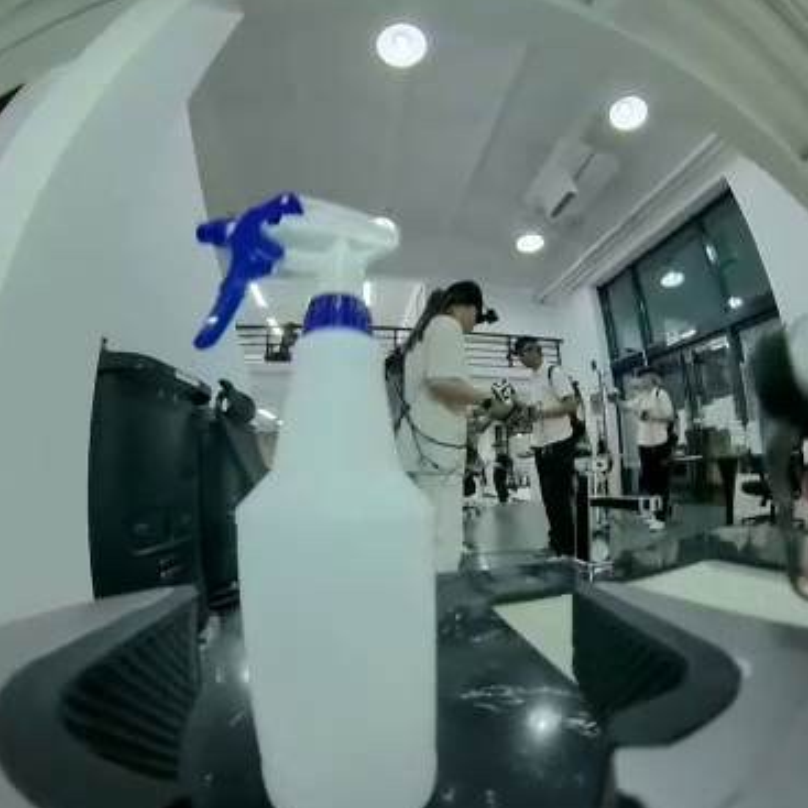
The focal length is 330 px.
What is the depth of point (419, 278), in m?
6.220
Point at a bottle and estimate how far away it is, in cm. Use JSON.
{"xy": [335, 580], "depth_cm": 10.2}
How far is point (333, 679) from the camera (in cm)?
9.8
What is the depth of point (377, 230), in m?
0.149
